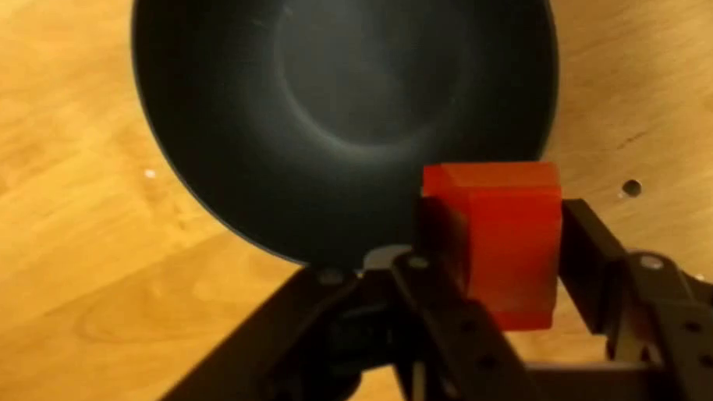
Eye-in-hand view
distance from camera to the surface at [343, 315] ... 11.3 cm.
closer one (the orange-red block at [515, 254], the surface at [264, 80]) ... The orange-red block at [515, 254].
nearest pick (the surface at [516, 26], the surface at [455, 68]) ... The surface at [516, 26].
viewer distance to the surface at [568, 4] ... 25.4 cm.
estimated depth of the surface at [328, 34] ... 28.2 cm.
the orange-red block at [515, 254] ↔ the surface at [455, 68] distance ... 15.4 cm.
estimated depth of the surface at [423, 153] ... 28.7 cm.
